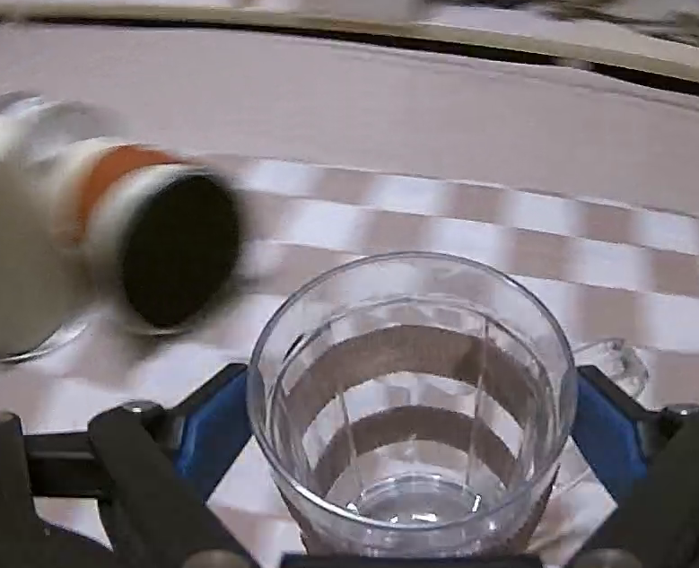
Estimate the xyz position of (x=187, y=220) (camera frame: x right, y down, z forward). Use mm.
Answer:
(-74, -28, 298)

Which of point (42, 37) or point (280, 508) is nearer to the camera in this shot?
point (280, 508)

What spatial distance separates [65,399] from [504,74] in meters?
0.485

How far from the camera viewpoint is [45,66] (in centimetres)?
61.4

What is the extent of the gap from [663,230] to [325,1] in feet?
1.373

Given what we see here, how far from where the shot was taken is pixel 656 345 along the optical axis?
0.300 metres

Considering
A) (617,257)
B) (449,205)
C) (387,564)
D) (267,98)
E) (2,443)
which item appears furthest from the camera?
(267,98)

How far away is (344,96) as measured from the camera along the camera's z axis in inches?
21.75

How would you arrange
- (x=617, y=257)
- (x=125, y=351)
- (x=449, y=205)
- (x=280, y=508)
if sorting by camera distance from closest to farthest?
(x=280, y=508)
(x=125, y=351)
(x=617, y=257)
(x=449, y=205)

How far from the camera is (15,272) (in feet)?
0.930

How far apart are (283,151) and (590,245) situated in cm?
24.5

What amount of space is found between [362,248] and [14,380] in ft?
0.638

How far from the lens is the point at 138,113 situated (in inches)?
21.14

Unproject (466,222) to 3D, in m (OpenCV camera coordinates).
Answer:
(0.065, -0.034, 0.368)

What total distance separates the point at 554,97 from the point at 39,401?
1.596 feet

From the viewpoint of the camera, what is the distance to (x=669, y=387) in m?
0.284

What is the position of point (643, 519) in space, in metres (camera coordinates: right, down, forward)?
(0.031, 0.026, 0.064)

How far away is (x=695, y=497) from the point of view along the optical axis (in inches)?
2.63

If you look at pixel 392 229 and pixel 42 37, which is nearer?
pixel 392 229

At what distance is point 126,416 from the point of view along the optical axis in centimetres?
9.8

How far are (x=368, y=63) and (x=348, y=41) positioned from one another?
6.8cm

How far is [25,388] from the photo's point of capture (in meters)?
0.296

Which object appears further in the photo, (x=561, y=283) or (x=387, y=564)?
(x=561, y=283)
